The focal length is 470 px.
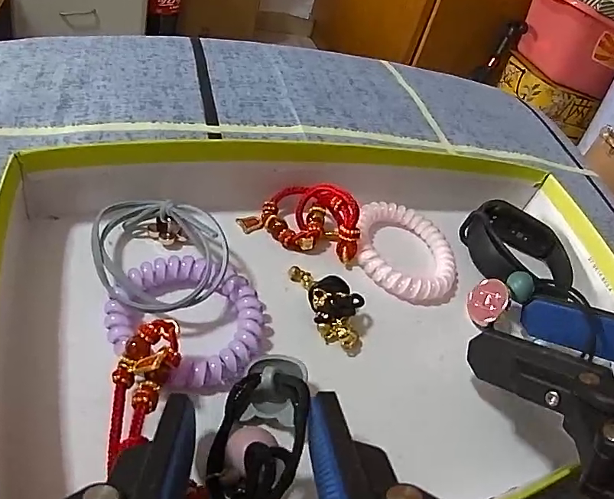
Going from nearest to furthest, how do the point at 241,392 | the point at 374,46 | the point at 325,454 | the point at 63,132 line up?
the point at 325,454
the point at 241,392
the point at 63,132
the point at 374,46

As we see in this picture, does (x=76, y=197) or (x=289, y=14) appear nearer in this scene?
(x=76, y=197)

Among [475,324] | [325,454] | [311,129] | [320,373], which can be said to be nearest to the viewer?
[325,454]

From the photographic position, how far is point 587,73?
2.884ft

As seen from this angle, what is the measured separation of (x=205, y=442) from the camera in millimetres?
128

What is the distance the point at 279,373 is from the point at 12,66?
260 millimetres

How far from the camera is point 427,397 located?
0.16 metres

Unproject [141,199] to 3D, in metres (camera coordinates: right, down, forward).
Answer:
(-0.066, -0.021, 0.180)

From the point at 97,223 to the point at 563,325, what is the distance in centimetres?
18.7

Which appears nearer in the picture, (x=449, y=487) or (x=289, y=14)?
(x=449, y=487)

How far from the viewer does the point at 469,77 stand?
1.08 m

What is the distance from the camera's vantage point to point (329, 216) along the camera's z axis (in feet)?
0.69

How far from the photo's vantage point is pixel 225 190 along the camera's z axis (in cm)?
19.2

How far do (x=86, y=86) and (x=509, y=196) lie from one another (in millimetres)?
254

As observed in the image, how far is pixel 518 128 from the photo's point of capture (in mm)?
361

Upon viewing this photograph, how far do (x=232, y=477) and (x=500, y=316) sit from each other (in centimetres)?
12.8

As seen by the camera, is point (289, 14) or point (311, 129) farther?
point (289, 14)

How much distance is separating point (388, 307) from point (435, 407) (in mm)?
45

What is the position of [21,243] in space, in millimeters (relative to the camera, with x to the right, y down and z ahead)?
(-103, -4, 148)

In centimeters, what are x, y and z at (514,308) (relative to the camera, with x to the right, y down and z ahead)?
(9.7, 2.5, 20.3)

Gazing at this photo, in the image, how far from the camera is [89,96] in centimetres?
23.8

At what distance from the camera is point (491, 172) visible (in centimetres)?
23.9

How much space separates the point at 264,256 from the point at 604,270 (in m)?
0.18
